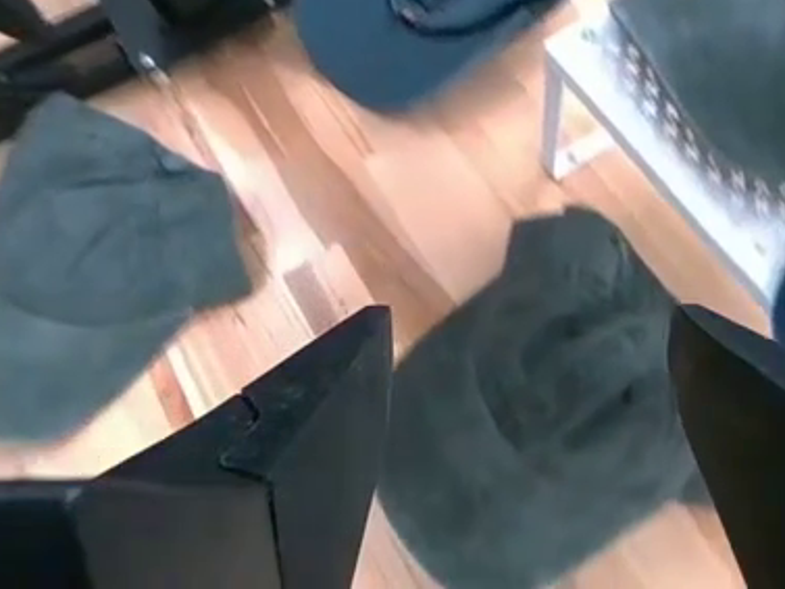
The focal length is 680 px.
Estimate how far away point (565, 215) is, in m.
0.43
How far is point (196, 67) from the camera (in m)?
0.54
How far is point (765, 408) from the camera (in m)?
0.08
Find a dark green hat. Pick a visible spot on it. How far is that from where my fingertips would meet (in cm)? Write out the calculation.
Where the fingertips would meet: at (543, 329), depth ≈ 10.9 cm
Dark green hat: at (550, 402), depth ≈ 35.7 cm
Ahead = object depth - fingertip depth = 35.7 - 10.9 = 24.8 cm
Right of the fingertips ≈ 2.8 cm
Down from the fingertips ≈ 8.1 cm
Distance = √(ahead² + right² + down²) = √(24.8² + 2.8² + 8.1²) = 26.2 cm
